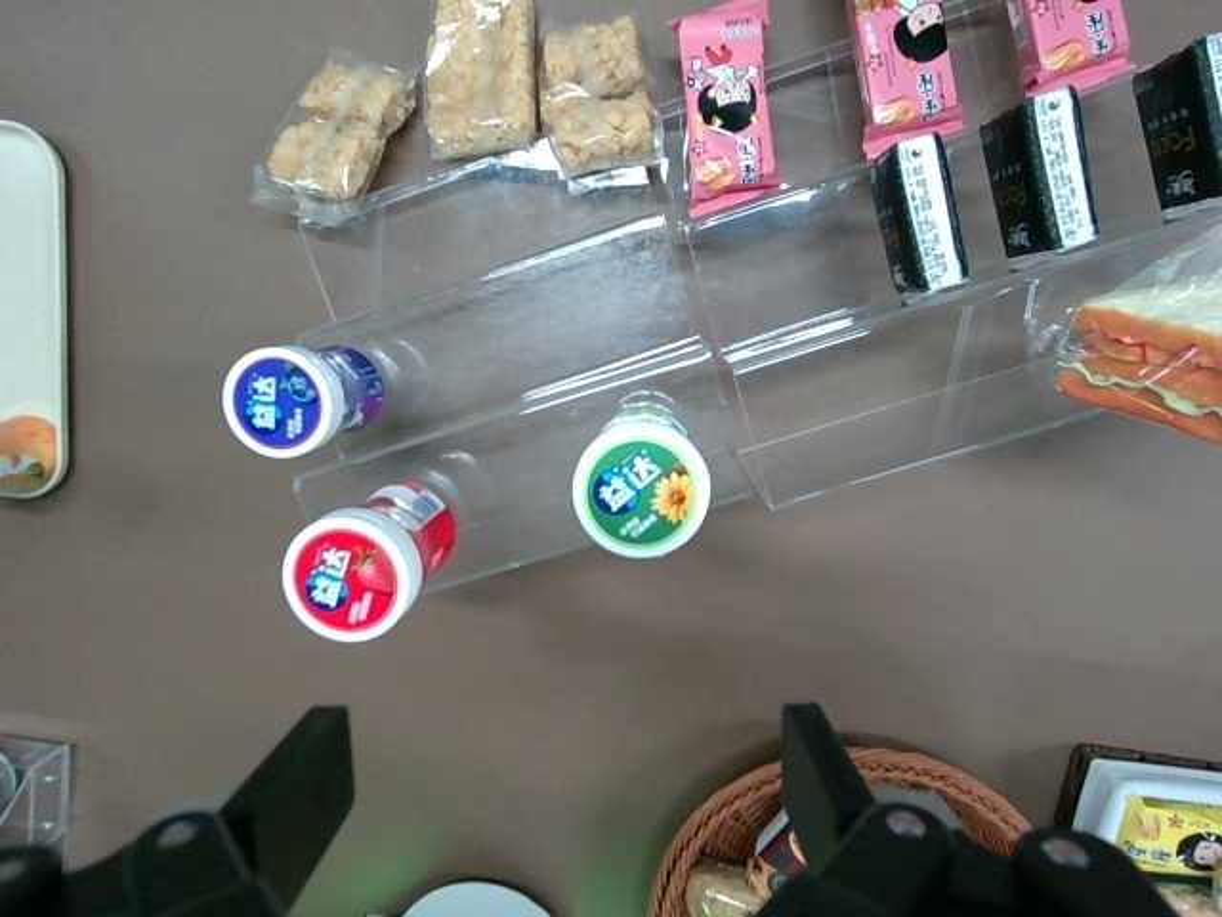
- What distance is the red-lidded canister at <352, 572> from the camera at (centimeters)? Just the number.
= 30.6
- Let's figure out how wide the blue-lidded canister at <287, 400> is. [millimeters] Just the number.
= 52
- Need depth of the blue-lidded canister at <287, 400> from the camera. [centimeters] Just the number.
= 35.8
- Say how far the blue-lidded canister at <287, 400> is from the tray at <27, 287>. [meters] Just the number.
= 0.332
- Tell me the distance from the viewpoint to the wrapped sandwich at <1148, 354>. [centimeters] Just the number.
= 31.0
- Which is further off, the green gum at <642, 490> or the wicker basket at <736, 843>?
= wicker basket
